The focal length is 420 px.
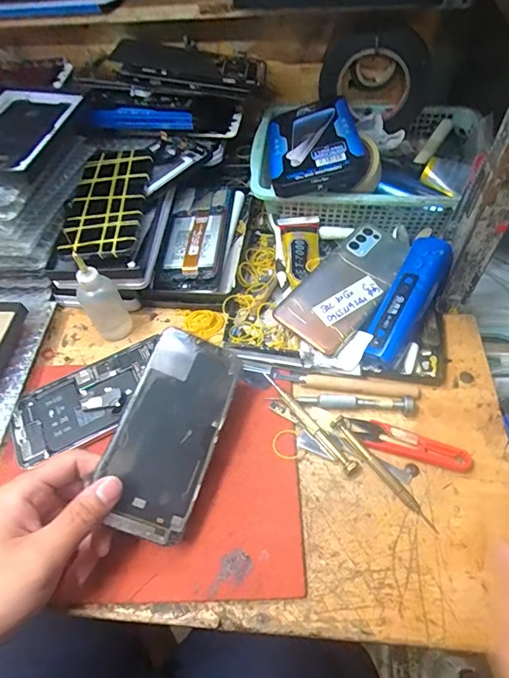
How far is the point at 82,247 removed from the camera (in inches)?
15.82

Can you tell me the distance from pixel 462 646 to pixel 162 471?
0.765 ft

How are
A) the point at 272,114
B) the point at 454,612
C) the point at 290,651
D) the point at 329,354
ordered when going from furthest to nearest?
the point at 272,114 → the point at 290,651 → the point at 329,354 → the point at 454,612

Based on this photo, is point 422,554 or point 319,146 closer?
point 422,554

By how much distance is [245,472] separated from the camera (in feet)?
1.15

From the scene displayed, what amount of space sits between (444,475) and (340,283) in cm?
19.2

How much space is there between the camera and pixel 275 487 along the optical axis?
0.34 meters

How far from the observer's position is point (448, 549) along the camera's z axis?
1.028ft

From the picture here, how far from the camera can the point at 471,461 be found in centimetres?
34.4

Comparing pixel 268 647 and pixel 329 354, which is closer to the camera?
pixel 329 354

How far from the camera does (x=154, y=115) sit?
484mm

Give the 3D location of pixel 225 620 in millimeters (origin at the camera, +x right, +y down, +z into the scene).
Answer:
(-20, 197, 297)

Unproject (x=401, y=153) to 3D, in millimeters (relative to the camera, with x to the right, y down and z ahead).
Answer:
(179, -226, 517)

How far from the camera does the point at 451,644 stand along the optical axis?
279mm

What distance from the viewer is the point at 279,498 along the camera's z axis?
0.34 metres

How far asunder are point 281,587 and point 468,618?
4.99 inches

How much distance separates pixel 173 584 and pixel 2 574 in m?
0.11

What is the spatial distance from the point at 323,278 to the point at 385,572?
0.26 meters

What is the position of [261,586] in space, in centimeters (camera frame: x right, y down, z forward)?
(0.5, 17.7, 30.4)

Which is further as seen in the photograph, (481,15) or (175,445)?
(481,15)

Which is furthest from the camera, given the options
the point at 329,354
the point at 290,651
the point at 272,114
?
the point at 272,114

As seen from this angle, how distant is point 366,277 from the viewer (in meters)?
0.42

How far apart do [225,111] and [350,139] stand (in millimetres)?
155
